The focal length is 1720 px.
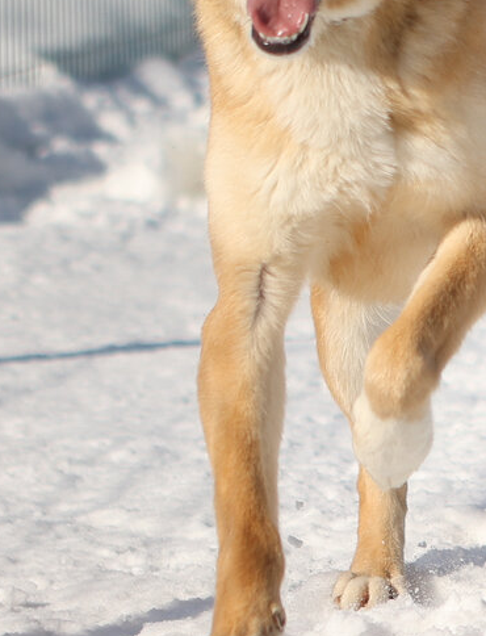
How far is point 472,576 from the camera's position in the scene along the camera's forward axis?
10.4 ft

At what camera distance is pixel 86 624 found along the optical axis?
10.3ft

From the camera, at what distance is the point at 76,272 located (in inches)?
215

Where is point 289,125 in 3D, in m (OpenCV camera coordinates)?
(0.08, -0.34, 3.00)

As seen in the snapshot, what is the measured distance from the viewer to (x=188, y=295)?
532 centimetres

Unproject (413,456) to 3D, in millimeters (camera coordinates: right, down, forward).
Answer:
(285, 231, 2891)

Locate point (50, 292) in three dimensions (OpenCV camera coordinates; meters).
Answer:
(-0.59, -0.08, 5.26)

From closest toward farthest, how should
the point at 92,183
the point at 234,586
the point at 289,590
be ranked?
the point at 234,586, the point at 289,590, the point at 92,183

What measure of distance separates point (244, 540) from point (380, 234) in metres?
0.64

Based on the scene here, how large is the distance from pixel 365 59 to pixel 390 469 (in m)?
0.72

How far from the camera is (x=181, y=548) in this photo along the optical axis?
11.6 ft

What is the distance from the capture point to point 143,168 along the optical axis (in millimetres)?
6304

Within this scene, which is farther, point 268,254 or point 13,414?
point 13,414

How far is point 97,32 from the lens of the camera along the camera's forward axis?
287 inches

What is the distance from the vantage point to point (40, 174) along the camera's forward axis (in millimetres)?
6346

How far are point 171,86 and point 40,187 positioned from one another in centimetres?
125

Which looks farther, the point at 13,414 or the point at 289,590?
the point at 13,414

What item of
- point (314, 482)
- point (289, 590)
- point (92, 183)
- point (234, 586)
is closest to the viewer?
point (234, 586)

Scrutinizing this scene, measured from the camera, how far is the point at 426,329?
9.37 ft

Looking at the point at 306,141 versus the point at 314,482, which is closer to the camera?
the point at 306,141

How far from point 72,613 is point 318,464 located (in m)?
0.98

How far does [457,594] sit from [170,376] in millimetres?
1709

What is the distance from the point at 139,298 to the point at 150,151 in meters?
1.29
